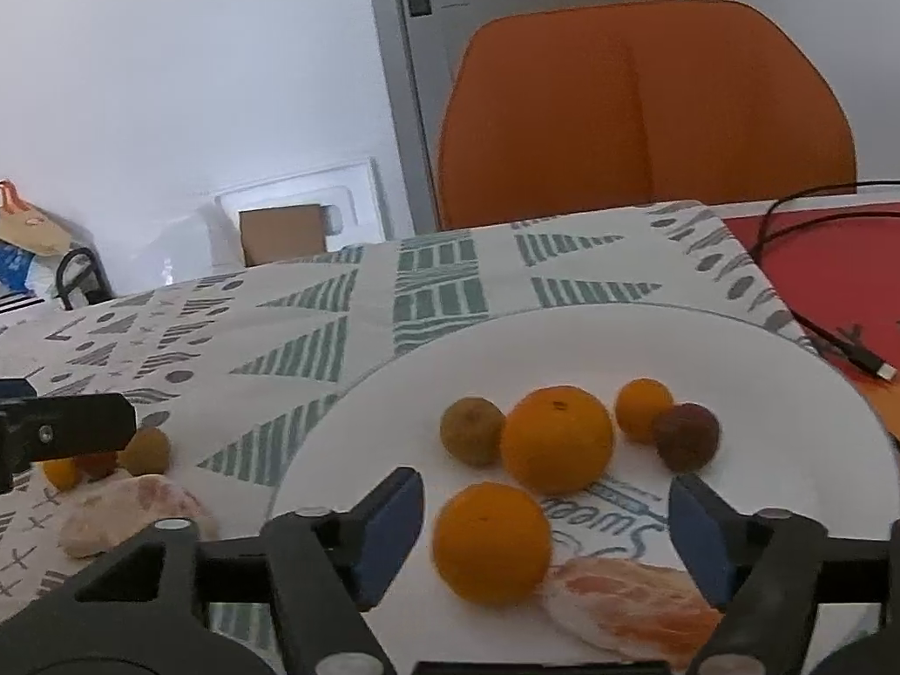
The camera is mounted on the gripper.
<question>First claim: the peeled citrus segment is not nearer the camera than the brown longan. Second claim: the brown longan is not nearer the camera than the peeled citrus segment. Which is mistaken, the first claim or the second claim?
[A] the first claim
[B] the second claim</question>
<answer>A</answer>
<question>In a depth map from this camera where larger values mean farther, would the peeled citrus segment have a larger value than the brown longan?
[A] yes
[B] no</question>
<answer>B</answer>
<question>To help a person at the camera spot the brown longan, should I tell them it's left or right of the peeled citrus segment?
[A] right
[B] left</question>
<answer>B</answer>
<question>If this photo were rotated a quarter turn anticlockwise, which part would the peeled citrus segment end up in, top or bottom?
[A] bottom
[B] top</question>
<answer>B</answer>
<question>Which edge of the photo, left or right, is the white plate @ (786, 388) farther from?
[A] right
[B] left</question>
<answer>B</answer>
